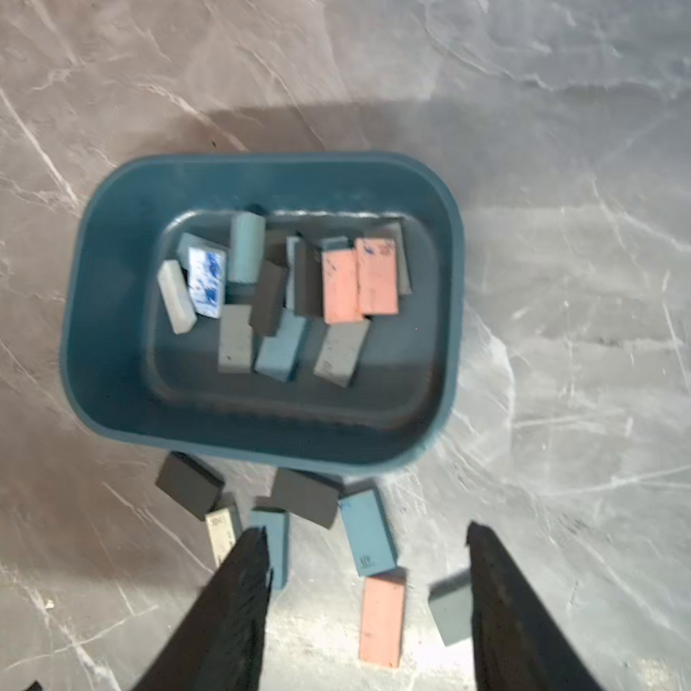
### To grab the white eraser near x=169, y=274, do I steer left or right?
The answer is left.

### you're the gripper. is the teal storage box near x=146, y=386 less than 15 centimetres from your fingertips?
no

### From the jaws, how far left or right is the grey-blue eraser near x=361, y=506? Give it in cm.
Should be 0.6 centimetres to the left.

### the pink rectangular rubber eraser near x=375, y=252 less than 30 centimetres from the end effector fingertips
yes

### Along the approach axis only, how far from the fingertips to the grey-blue eraser near x=361, y=506? Give it in cm.
Estimated 14.0 centimetres.

